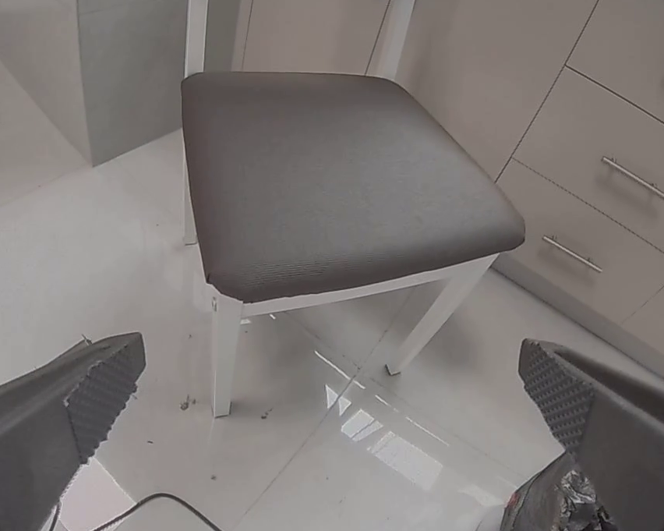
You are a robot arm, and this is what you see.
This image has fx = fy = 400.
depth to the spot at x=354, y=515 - 643 millimeters
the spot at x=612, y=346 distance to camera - 993 millimeters
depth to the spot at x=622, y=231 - 747 millimeters
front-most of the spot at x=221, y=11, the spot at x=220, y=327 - the spot at x=220, y=327
